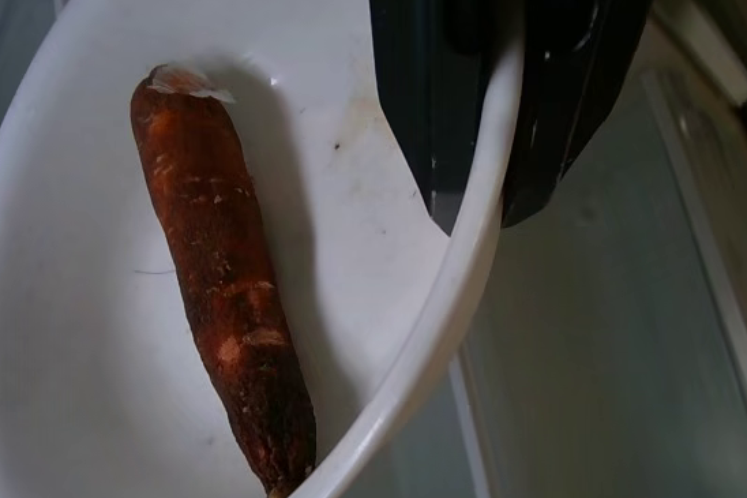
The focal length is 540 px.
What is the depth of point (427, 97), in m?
0.066
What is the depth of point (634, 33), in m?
0.064
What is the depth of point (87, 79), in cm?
16.9
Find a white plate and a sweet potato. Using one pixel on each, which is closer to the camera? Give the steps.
White plate: pixel (89, 416), depth ~ 15.6 cm
Sweet potato: pixel (226, 307), depth ~ 12.0 cm
Compare the depths: 12.0 < 15.6
Closer: sweet potato
